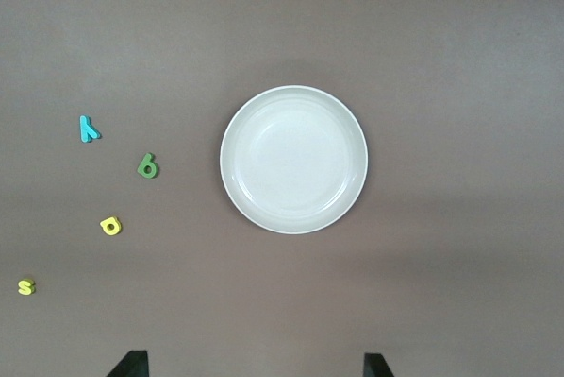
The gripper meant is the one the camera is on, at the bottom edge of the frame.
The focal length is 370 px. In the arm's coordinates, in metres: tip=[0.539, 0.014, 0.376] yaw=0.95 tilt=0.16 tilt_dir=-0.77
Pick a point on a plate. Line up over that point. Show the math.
Plate: pixel (294, 146)
Where the gripper would land: (278, 199)
Gap right in the image ≈ 0.023 m
Gap up in the image ≈ 0.074 m
Image right, in the arm's axes = (cos(yaw), sin(yaw)) = (cos(0.95), sin(0.95)) = (0.582, 0.813)
Image up, in the arm's axes = (-sin(yaw), cos(yaw)) = (-0.813, 0.582)
Move = gap right × image right + gap up × image up = 0.023 × (0.582, 0.813) + 0.074 × (-0.813, 0.582) = (-0.047, 0.062) m
New position = tip + move = (0.539, 0.014) + (-0.047, 0.062) = (0.492, 0.076) m
Distance to move = √((-0.047)² + 0.062²) = 0.078 m
Lined up already (within 0.02 m)? 0.078 ≥ 0.02, so no
